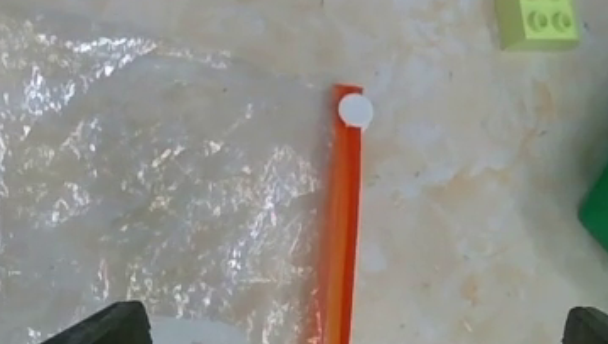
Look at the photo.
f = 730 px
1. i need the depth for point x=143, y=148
I'd say 29.8 cm.
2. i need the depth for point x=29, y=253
I'd say 27.4 cm.
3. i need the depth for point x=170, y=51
I'd say 31.0 cm.
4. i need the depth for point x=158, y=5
I'd say 31.1 cm.
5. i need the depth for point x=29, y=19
I'd say 29.0 cm.
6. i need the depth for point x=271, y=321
I'd say 30.6 cm.
